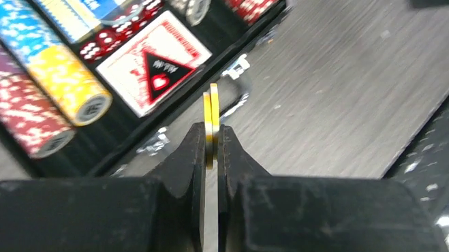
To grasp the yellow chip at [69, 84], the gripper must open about 3.9cm.
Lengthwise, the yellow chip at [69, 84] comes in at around 7.6cm.
